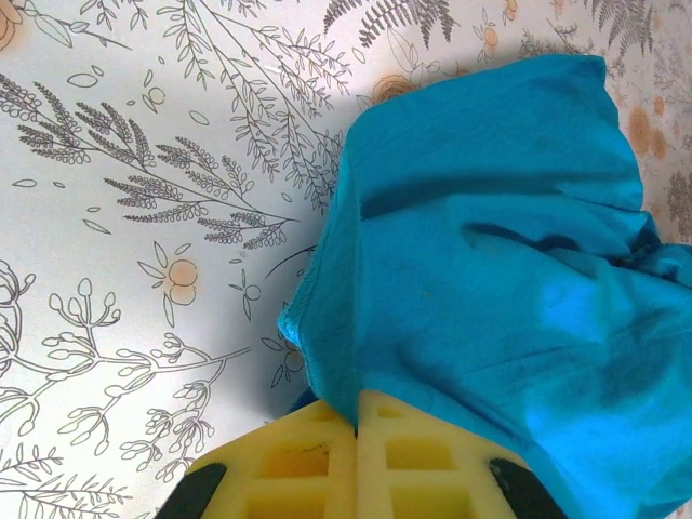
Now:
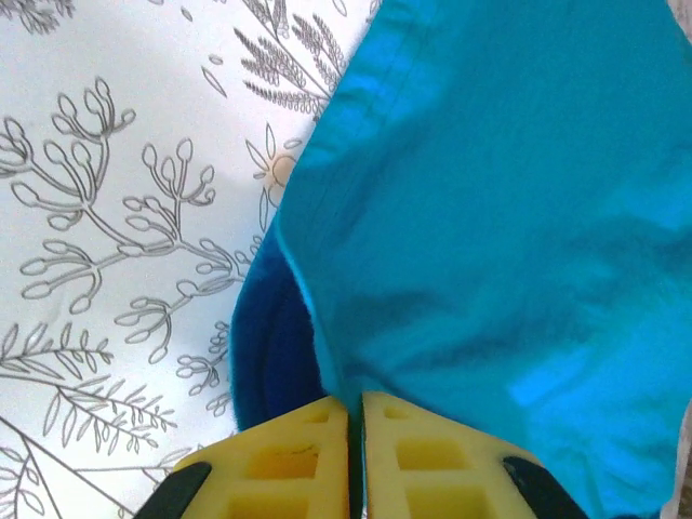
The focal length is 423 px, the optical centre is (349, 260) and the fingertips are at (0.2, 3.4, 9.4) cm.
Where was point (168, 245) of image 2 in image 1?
[89, 363]
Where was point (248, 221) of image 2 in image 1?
[156, 323]
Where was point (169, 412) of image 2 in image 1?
[122, 488]
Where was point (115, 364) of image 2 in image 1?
[66, 464]
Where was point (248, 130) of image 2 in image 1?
[137, 253]
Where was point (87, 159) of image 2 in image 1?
[4, 321]
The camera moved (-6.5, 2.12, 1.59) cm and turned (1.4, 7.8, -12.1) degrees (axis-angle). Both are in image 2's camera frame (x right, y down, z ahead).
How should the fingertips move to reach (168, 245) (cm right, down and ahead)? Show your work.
In image 1: (89, 363)
Lens distortion: small
With the camera's turn undone = (89, 363) rotated by (-1.4, -7.8, 12.1) degrees = (-19, 316)
Parallax in x = -19 - 168 = -187 px
Pixels from centre = -19 - 349 = -368 px
Depth = (focal length * move right - pixels from centre * move ahead) / parallax = (423 * (-6.5) - (-368) * 1.59) / (-187) = (-2749.5 - (-585.12)) / (-187) = -2164.38 / (-187) = 11.6 cm
Right of the camera = (x - centre x) * depth / focal length = (168 - 349) * 11.6 / 423 = -5.0 cm
Down from the camera = (y - centre y) * depth / focal length = (245 - 260) * 11.6 / 423 = -0.4 cm
Offset = (right, down, depth) - fingertips = (-5.0, -0.4, 11.6) - (0.2, 3.4, 9.4) = (-5.2, -3.8, 2.2) cm
Between the fingers? no
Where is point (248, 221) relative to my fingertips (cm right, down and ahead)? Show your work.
In image 1: (156, 323)
Lens distortion: small
With the camera's turn undone = (156, 323) rotated by (-1.4, -7.8, 12.1) degrees = (70, 287)
Parallax in x = 70 - 248 = -178 px
Pixels from centre = 70 - 349 = -279 px
Depth = (focal length * move right - pixels from centre * move ahead) / parallax = (423 * (-6.5) - (-279) * 1.59) / (-178) = (-2749.5 - (-443.61)) / (-178) = -2305.89 / (-178) = 13.0 cm
Right of the camera = (x - centre x) * depth / focal length = (248 - 349) * 13.0 / 423 = -3.1 cm
Down from the camera = (y - centre y) * depth / focal length = (221 - 260) * 13.0 / 423 = -1.2 cm
Offset = (right, down, depth) - fingertips = (-3.1, -1.2, 13.0) - (0.2, 3.4, 9.4) = (-3.3, -4.6, 3.6) cm
Between the fingers? no
